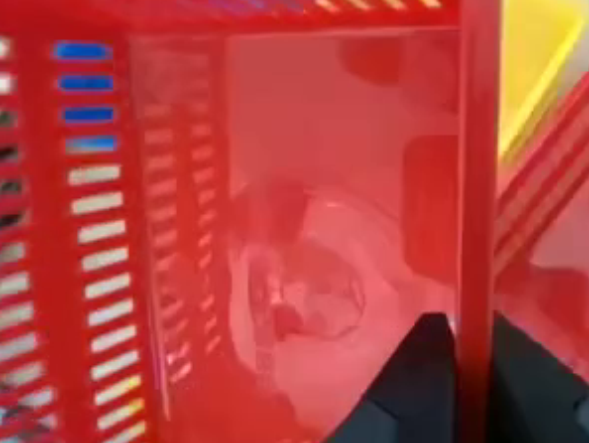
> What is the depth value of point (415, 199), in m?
About 0.156m from the camera.
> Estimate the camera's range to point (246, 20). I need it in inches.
6.2in, roughly.
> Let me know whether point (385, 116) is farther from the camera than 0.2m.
Nope.
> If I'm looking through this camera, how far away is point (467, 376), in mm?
Depth: 82mm.
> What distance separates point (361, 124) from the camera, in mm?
Depth: 159mm.
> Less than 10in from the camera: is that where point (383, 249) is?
Yep.
